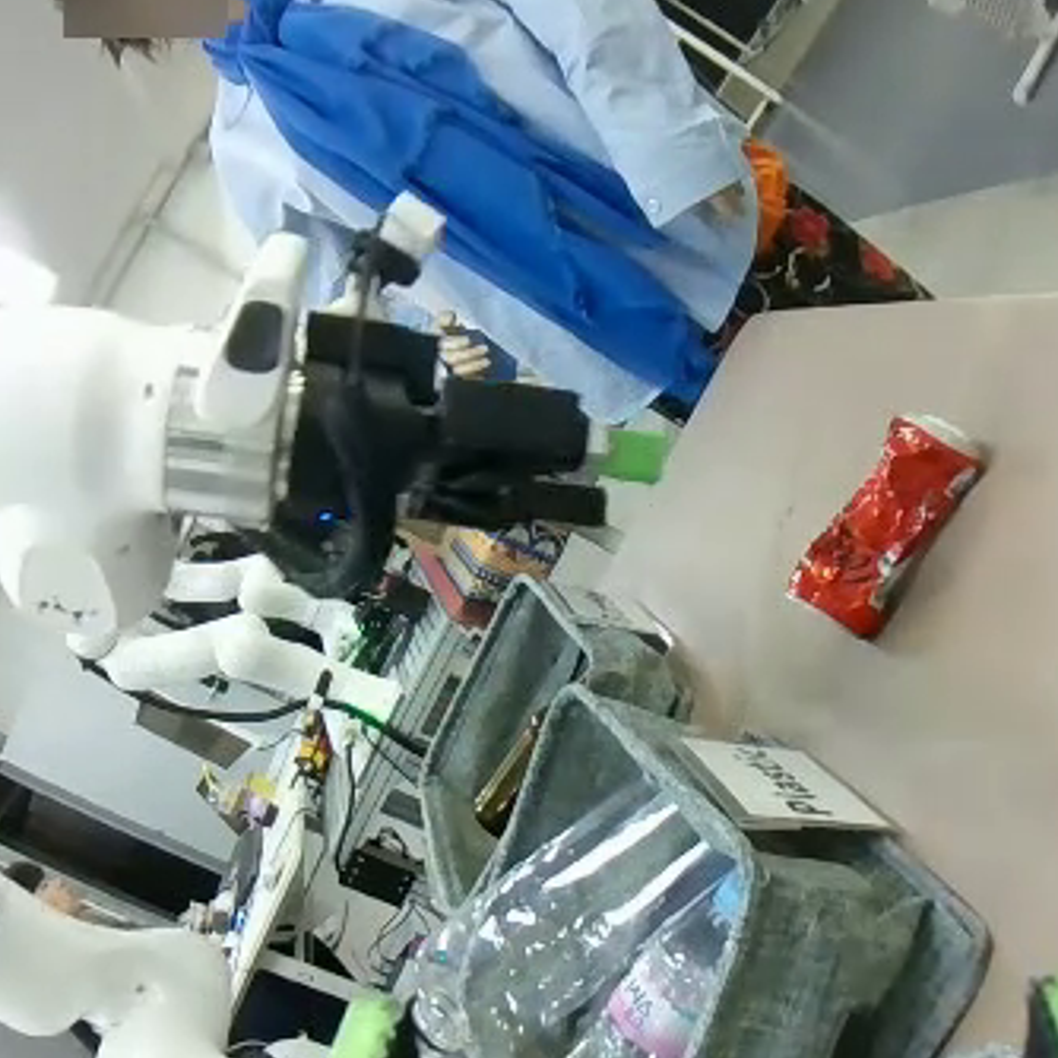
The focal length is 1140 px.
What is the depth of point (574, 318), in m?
1.109
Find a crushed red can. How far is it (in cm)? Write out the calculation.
Location: (860, 562)
Edge pixels: (829, 613), (948, 426)
Apparent size = sqrt((948 - 829)**2 + (613 - 426)**2) = 222 px
Real size ~ 12.0 cm
Distance from the camera = focal length * real size / apparent size = 1140 * 12.0 / 222 = 61.6 cm
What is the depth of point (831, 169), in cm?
363.2
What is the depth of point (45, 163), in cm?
356.5
